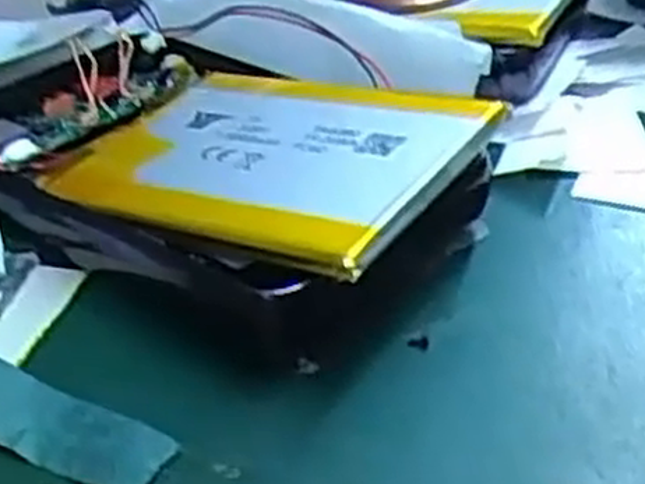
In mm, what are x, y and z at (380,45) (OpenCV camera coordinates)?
(13, -46, 253)

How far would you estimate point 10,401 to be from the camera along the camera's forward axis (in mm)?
180

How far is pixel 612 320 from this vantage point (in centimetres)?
20.3

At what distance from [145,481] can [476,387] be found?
0.060 meters

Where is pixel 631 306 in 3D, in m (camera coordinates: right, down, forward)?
(0.059, 0.012, 0.206)

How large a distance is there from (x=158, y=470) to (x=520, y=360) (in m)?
0.068

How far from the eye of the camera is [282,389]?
0.185 meters

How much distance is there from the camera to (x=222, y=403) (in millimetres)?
181

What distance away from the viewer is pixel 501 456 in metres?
0.174

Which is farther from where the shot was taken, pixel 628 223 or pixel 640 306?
pixel 628 223

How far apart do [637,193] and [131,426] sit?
0.128 metres

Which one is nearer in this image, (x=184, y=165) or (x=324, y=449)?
(x=324, y=449)

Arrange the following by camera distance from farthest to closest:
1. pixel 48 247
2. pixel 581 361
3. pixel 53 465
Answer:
pixel 48 247 → pixel 581 361 → pixel 53 465

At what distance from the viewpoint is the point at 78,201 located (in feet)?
0.695

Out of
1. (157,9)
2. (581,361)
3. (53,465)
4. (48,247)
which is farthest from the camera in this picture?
(157,9)

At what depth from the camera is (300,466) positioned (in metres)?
0.172

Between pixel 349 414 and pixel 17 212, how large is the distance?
0.274 ft

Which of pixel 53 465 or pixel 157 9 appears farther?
pixel 157 9

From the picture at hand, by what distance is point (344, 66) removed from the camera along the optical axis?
258 millimetres

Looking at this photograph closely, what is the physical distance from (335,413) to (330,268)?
0.025 m

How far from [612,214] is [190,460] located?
11.2cm

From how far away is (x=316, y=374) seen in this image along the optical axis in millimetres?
189

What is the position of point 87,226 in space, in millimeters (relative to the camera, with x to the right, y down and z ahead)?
(-45, -3, 208)
